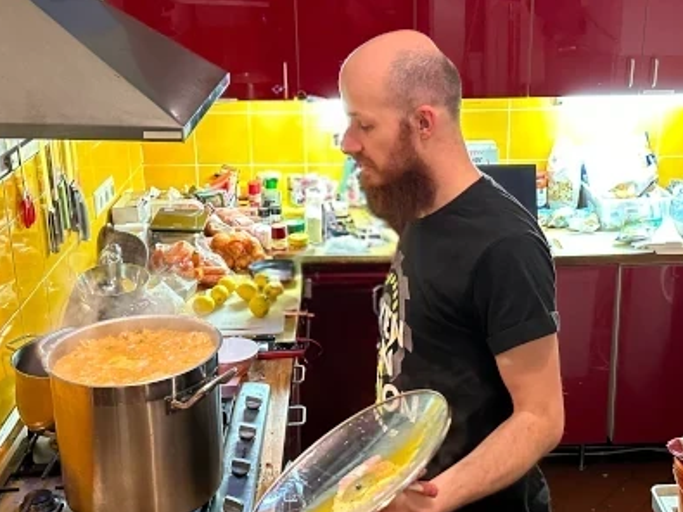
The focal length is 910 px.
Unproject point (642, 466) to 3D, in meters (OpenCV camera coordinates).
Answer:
(1.13, 0.79, 3.30)

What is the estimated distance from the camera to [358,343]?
3157 millimetres

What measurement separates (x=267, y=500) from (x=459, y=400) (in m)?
0.44

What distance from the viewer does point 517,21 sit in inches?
119

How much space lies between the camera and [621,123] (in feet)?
11.3

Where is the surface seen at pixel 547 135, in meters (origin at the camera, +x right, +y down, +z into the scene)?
(0.80, -0.46, 3.47)

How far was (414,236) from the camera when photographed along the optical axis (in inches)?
62.3

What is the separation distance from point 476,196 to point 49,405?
36.4 inches

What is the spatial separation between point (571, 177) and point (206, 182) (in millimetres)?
1384

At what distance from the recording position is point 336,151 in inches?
138

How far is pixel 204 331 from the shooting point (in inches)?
67.9

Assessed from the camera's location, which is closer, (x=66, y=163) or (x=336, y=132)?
(x=66, y=163)

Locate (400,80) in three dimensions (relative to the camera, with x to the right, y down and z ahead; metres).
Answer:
(0.10, -0.29, 1.50)

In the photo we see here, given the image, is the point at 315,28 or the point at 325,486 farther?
the point at 315,28

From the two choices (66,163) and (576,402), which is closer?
(66,163)

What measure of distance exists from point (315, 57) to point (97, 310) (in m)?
1.17

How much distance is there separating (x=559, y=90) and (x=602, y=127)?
45cm

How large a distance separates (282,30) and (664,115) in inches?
59.1

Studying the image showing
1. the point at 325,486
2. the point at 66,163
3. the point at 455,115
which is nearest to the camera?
the point at 325,486

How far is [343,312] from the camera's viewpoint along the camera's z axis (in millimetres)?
3118

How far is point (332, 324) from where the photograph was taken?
314 cm

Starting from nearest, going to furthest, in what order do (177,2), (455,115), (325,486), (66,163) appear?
(325,486)
(455,115)
(66,163)
(177,2)

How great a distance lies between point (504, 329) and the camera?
141 cm
